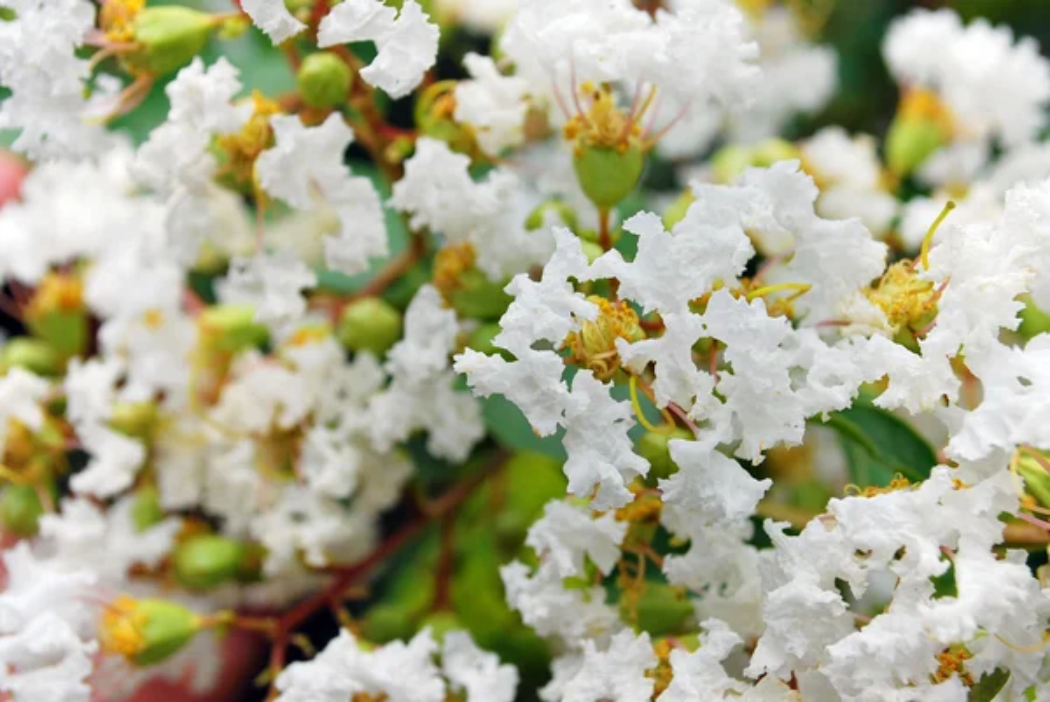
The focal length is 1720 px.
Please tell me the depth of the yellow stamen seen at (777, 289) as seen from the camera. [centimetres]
18 cm
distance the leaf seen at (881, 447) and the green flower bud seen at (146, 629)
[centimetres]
9 cm
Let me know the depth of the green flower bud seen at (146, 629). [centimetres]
20 cm
